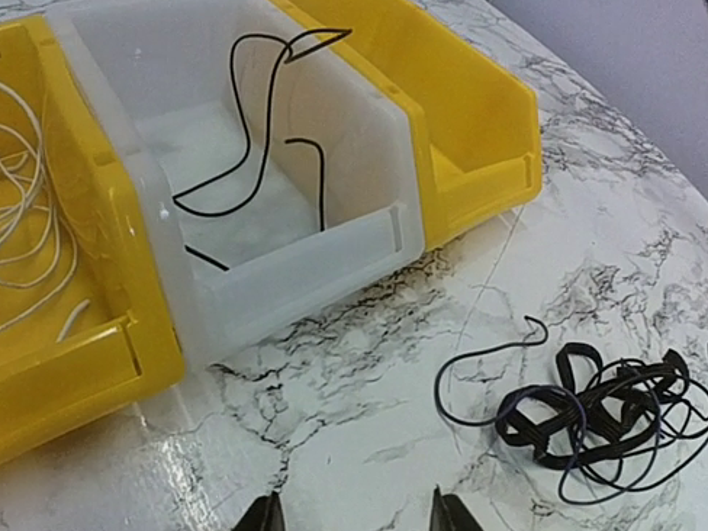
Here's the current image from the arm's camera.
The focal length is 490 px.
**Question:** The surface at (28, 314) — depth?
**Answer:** 0.170 m.

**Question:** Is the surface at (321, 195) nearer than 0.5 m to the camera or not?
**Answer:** Yes.

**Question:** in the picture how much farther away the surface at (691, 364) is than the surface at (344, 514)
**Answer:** 0.118 m.

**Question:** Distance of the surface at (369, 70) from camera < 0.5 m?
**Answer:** Yes.

